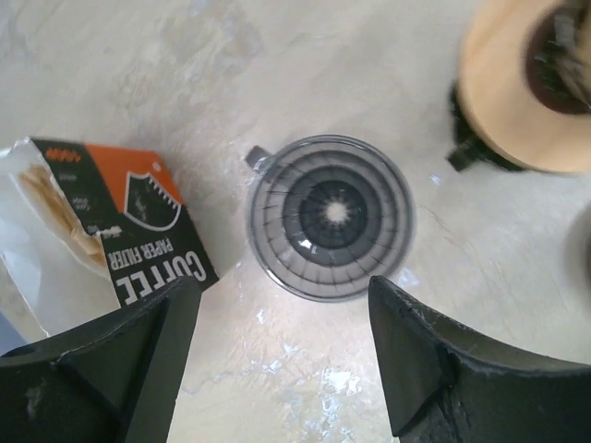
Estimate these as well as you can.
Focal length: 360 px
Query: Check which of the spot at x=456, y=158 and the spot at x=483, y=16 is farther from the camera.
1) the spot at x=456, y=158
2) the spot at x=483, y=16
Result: 1) the spot at x=456, y=158
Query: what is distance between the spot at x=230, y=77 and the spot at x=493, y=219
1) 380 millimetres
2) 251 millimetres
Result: 2) 251 millimetres
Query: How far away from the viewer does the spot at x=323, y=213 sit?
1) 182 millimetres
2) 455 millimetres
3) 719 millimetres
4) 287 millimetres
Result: 4) 287 millimetres
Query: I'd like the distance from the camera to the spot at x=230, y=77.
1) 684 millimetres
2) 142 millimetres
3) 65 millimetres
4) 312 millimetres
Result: 4) 312 millimetres
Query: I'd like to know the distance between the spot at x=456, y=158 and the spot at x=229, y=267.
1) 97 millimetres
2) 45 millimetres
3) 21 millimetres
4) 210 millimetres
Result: 4) 210 millimetres
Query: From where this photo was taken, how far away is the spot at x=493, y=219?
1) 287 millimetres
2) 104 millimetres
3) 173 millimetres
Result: 1) 287 millimetres
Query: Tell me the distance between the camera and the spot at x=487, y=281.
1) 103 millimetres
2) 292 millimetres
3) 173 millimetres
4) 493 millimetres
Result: 2) 292 millimetres
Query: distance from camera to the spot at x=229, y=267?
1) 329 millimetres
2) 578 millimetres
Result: 1) 329 millimetres
